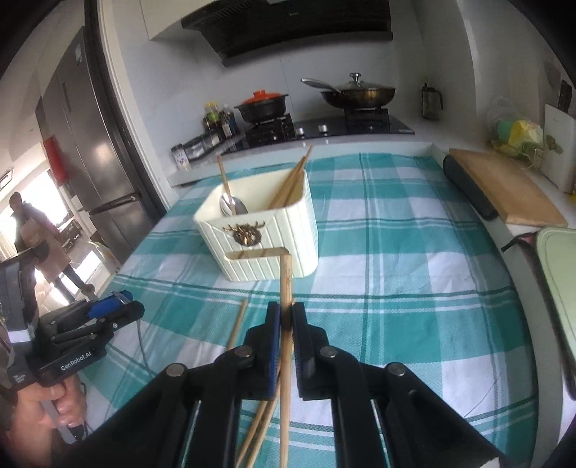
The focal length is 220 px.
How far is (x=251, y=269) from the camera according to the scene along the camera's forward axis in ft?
1.086

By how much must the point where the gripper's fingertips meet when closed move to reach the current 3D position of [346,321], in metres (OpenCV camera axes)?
(0.077, 0.054, 0.132)

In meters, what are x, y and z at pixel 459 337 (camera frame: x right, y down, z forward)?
(0.214, 0.108, 0.190)

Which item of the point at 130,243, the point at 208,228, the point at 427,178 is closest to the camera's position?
the point at 208,228

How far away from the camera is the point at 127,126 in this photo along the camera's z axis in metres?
0.610

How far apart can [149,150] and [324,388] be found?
38.54 inches

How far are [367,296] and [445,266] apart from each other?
13.8 centimetres

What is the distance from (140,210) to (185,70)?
0.804 meters

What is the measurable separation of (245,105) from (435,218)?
83.2 cm

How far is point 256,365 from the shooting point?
73mm

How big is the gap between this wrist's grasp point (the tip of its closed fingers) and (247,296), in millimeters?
211

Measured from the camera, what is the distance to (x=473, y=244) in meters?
0.280

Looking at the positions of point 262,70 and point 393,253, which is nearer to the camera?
point 393,253

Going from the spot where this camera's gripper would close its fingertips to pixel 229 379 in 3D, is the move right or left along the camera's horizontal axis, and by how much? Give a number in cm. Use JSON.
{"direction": "left", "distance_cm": 1.9}

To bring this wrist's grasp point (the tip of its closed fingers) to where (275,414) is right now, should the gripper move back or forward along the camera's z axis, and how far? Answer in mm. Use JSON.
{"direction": "forward", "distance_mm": 63}

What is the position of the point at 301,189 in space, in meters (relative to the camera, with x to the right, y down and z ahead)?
(0.024, -0.084, 0.305)

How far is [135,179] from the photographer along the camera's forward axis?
796 millimetres

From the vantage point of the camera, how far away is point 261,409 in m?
0.196

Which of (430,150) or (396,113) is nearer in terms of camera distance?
(430,150)

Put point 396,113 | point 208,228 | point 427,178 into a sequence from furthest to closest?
point 396,113 > point 427,178 > point 208,228

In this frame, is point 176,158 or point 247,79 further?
point 247,79

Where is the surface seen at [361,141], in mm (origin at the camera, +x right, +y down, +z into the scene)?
(237, -333, 597)

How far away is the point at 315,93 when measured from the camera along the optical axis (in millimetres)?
950

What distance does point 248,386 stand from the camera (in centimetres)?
6.5

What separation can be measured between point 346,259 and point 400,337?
5.94 inches

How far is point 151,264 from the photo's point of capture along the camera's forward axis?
45.9 cm

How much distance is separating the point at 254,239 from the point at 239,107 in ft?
2.676
